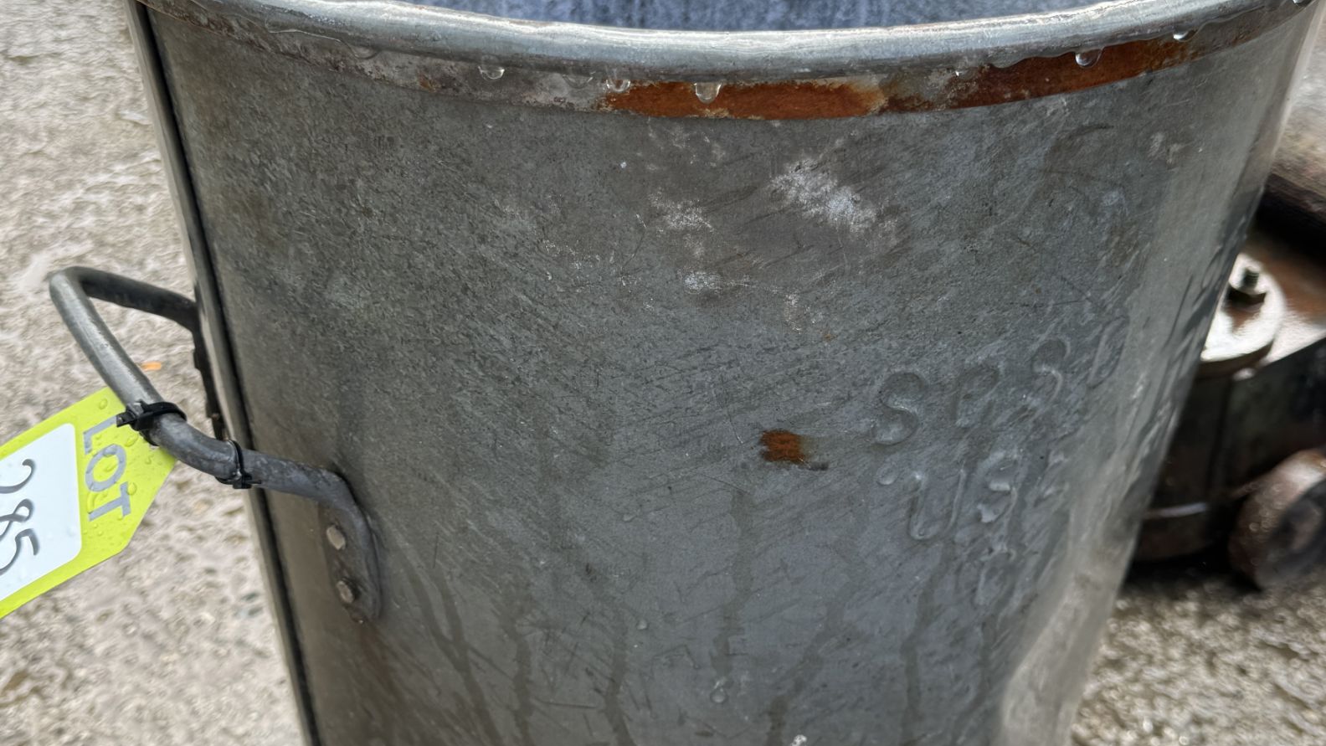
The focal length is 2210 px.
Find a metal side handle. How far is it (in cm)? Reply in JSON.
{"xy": [198, 442], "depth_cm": 76.9}
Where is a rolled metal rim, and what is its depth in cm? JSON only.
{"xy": [679, 52], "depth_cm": 62.8}
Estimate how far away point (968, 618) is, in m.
0.820
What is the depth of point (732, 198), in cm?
67.2
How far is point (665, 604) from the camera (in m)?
0.776
